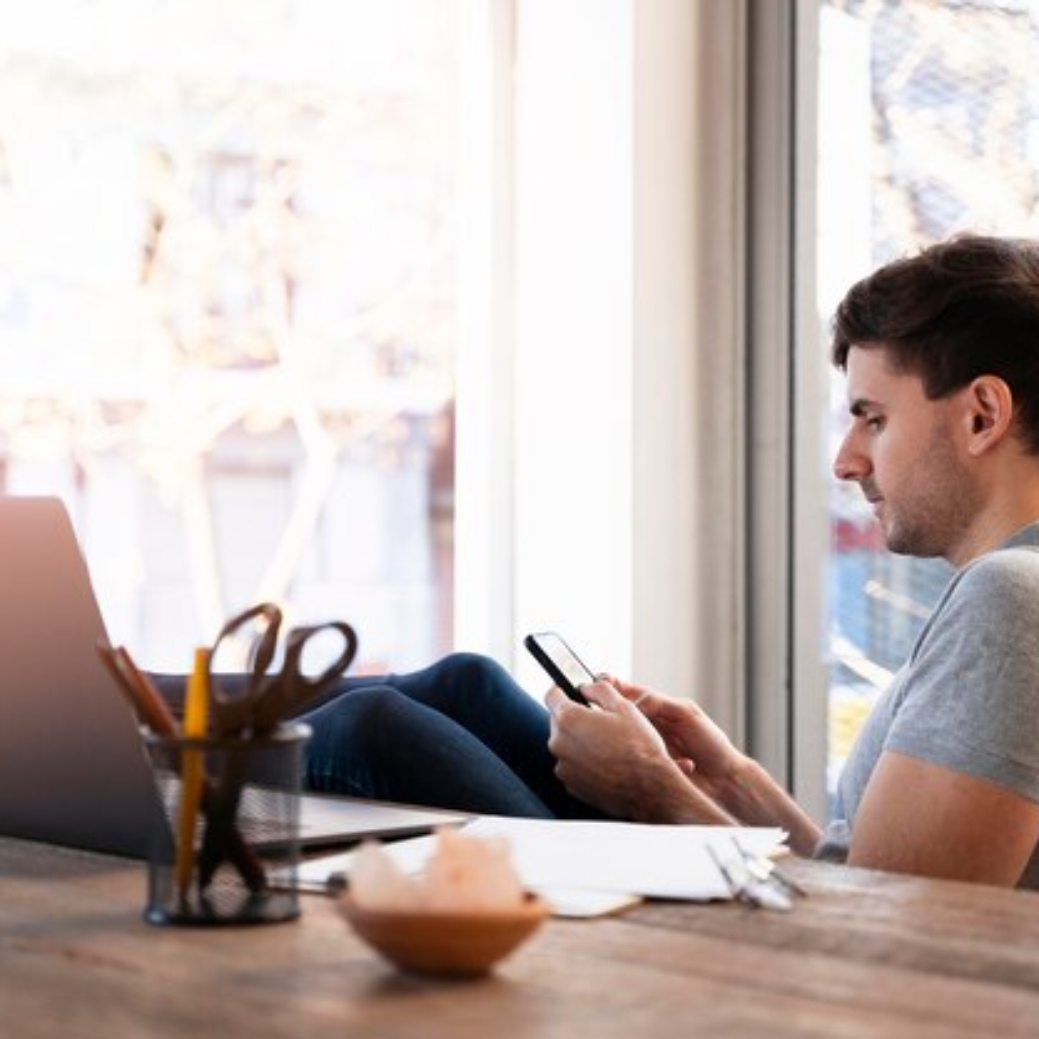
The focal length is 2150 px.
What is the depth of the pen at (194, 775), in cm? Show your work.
Edge pixels: (202, 645), (179, 900)
Actual size across the line of sight ≈ 14.8 cm
Size in pixels = √((202 − 179)² + (900 − 645)²) = 256 px
Depth = focal length × actual size / size in pixels = 2150 × 14.8 / 256 = 124.3 cm
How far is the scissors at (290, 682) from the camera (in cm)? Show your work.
Edge pixels: (211, 647), (359, 647)
Actual size across the line of sight ≈ 8.6 cm
Size in pixels = 359 − 211 = 148 px
Depth = focal length × actual size / size in pixels = 2150 × 8.6 / 148 = 124.9 cm
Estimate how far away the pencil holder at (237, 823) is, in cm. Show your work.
Edge pixels: (225, 741), (225, 925)
Actual size across the line of sight ≈ 10.7 cm
Size in pixels = 925 − 741 = 184 px
Depth = focal length × actual size / size in pixels = 2150 × 10.7 / 184 = 125.0 cm
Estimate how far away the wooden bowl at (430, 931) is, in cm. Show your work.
Edge pixels: (337, 910), (550, 914)
Actual size across the line of sight ≈ 10.7 cm
Size in pixels = √((550 − 337)² + (914 − 910)²) = 213 px
Depth = focal length × actual size / size in pixels = 2150 × 10.7 / 213 = 108.0 cm
